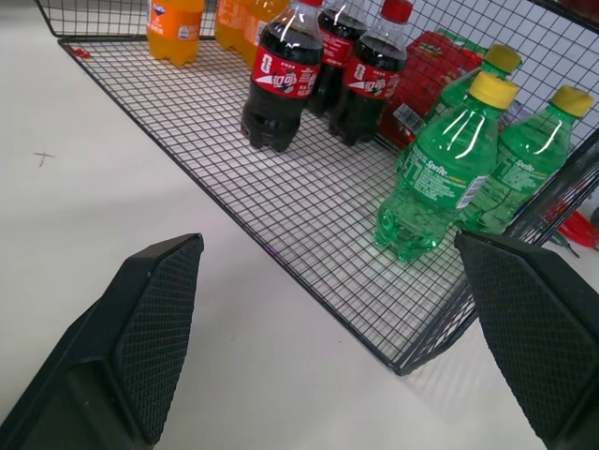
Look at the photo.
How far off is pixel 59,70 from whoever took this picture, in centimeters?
39.7 centimeters or so.

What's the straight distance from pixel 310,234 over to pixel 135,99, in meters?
~0.246 meters

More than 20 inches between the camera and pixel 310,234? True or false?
False.

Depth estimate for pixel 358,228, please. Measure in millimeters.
369 millimeters, roughly.

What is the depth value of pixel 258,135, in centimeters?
The depth is 39.1 centimeters.

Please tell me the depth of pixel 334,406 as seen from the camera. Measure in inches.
I'd estimate 9.1 inches.

